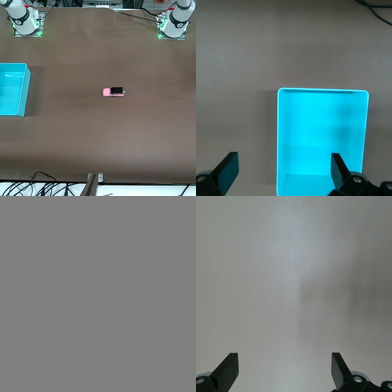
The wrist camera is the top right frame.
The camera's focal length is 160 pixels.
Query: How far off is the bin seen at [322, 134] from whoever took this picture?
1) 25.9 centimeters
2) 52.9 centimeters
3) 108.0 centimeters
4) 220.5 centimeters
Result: 2
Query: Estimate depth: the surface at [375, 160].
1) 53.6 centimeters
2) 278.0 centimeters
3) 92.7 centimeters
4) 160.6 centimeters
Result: 1
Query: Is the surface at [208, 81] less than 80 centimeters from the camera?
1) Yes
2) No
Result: 1
